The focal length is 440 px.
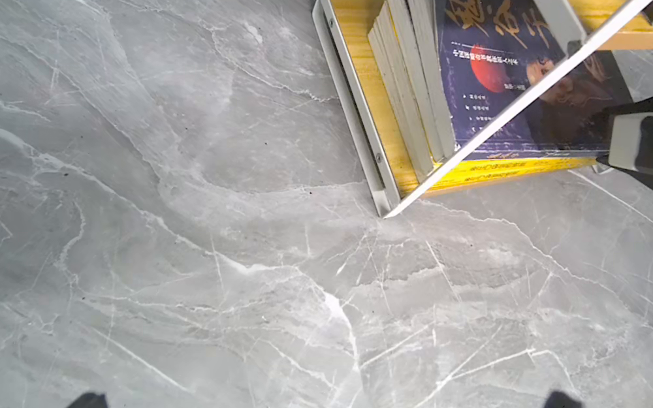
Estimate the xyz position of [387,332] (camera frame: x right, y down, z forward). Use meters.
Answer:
(0.044, 0.087, 0.328)

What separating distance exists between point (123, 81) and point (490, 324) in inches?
13.35

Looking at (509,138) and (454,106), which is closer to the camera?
(454,106)

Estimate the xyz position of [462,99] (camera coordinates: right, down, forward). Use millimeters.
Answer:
(94, -69, 301)

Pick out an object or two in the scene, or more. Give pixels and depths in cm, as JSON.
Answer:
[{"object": "dark portrait book", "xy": [491, 57], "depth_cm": 32.4}]

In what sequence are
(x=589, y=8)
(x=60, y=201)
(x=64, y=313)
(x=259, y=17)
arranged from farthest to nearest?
1. (x=259, y=17)
2. (x=60, y=201)
3. (x=64, y=313)
4. (x=589, y=8)

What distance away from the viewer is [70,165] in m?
0.293

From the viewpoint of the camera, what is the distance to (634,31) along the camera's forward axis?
19.5 centimetres

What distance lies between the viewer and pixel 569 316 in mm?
391

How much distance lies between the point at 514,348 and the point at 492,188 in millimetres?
135

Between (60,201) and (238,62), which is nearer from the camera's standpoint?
(60,201)

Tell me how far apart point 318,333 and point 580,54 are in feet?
0.732

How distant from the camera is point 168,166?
1.039 ft

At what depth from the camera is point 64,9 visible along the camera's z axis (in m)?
0.333

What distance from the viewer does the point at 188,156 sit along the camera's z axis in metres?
0.324

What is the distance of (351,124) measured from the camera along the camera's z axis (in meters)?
0.384

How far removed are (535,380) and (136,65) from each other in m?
0.390

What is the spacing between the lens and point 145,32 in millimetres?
350
